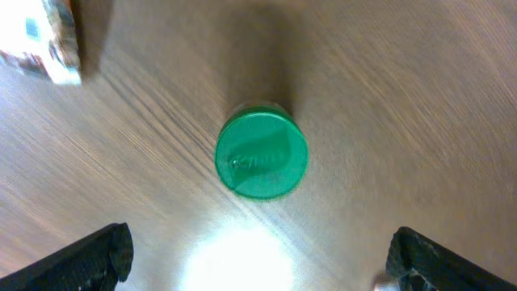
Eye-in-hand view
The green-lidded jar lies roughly 9 cm from the fingertips.
